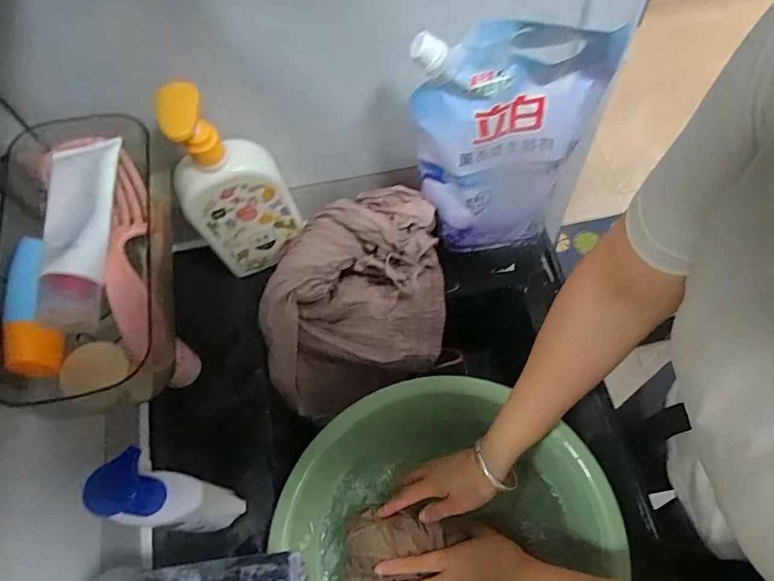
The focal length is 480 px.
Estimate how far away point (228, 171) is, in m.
0.460
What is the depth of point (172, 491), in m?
0.382
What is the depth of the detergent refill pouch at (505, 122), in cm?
50.4
